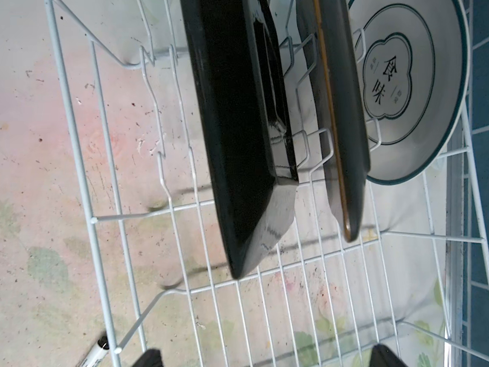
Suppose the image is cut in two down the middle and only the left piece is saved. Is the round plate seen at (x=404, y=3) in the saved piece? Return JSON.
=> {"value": "no"}
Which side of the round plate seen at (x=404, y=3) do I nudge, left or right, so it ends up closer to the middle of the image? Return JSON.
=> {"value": "right"}
